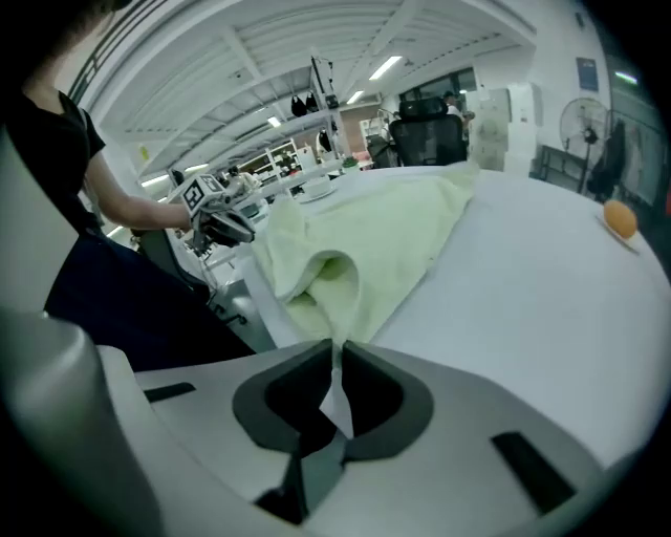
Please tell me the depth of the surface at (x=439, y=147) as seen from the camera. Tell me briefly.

About 32.3 in.

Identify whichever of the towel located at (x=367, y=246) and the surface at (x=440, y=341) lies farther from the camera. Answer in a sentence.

The towel located at (x=367, y=246), it's more distant.

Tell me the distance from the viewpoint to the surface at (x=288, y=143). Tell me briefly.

Close to 192.1 in.

